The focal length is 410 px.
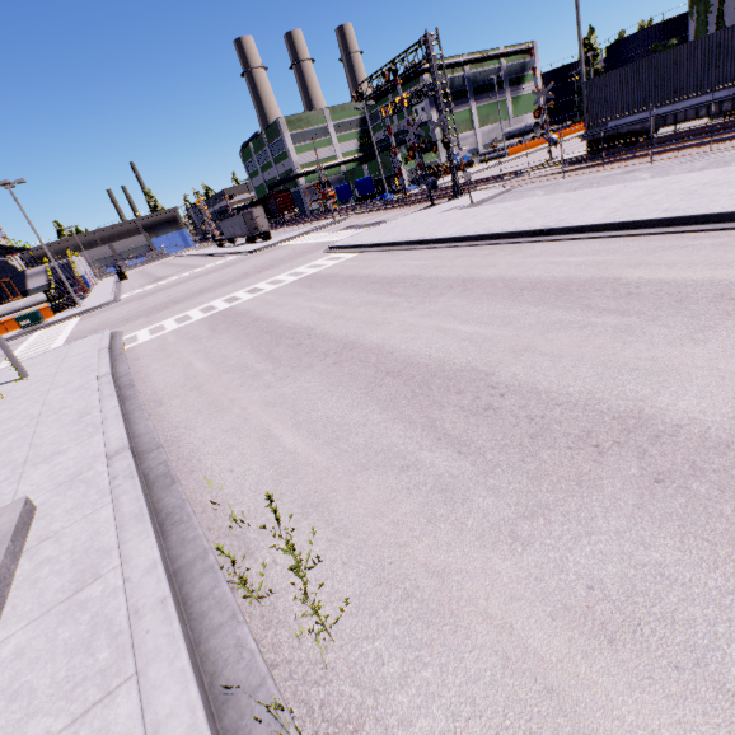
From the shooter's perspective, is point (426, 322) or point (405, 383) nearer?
point (405, 383)

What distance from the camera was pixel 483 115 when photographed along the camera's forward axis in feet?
203

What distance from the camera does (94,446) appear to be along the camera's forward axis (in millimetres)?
7034

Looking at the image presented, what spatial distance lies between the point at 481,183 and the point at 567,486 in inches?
1259

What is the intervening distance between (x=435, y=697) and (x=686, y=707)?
1.35 meters

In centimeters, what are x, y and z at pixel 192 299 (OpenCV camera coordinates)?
(-909, -362, 2140)

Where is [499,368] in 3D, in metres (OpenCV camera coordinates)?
(1.91, -0.01, 5.83)

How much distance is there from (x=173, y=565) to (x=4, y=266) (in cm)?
7359

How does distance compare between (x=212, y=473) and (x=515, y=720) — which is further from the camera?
(x=212, y=473)

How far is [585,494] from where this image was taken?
3517 millimetres

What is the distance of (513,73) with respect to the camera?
207 feet

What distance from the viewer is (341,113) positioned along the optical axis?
66681 mm

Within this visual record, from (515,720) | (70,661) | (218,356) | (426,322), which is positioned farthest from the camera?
(218,356)

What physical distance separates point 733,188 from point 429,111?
57.9 meters

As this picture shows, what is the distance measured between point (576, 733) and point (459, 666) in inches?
27.5

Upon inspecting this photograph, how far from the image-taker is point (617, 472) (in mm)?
3609

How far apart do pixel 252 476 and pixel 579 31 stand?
31733 mm

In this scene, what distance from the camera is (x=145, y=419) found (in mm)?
8024

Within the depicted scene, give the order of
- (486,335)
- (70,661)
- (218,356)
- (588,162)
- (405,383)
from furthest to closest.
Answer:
(588,162)
(218,356)
(486,335)
(405,383)
(70,661)

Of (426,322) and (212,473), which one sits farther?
(426,322)

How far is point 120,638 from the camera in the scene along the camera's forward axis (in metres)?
3.39

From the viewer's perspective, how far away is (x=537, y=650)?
262cm

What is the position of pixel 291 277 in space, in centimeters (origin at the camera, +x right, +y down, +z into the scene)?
(-339, -411, 1835)
